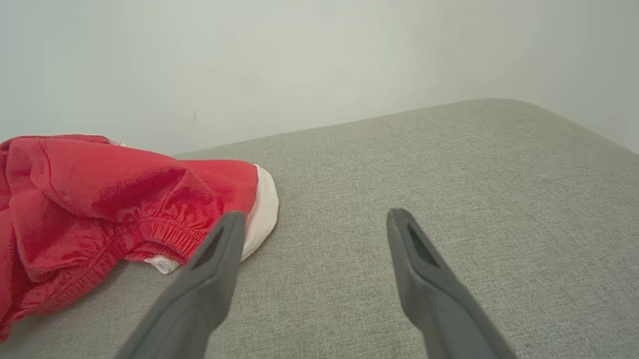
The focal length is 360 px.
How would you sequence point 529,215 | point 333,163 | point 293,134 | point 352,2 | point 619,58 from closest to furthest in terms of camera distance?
1. point 529,215
2. point 333,163
3. point 293,134
4. point 352,2
5. point 619,58

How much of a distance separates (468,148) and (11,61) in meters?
0.67

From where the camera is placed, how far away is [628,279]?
19.2 cm

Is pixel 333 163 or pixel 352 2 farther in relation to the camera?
pixel 352 2

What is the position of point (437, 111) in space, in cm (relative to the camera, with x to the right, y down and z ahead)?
(16.2, -9.2, 48.3)

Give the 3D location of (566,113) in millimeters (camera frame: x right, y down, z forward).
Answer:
(467, -126, 655)

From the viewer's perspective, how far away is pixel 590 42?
60.3cm

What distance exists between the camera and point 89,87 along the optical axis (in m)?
0.58

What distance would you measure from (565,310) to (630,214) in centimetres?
11.6

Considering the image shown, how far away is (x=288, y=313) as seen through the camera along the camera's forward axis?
0.687ft

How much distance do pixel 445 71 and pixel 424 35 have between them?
7.1 cm

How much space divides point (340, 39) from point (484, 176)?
1.208 ft

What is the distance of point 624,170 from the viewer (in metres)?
0.29

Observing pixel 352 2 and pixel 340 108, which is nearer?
pixel 352 2

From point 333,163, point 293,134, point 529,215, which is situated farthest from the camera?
point 293,134

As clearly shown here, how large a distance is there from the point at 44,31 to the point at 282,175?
46.6cm

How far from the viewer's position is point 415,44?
591 mm

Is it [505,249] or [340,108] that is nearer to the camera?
[505,249]

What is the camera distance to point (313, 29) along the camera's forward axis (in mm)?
571

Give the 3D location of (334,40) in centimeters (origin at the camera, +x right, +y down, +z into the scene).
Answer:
(2.5, -22.1, 57.9)

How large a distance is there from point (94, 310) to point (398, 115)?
16.04 inches

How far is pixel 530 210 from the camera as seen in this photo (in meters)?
0.26

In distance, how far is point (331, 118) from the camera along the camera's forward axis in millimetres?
631
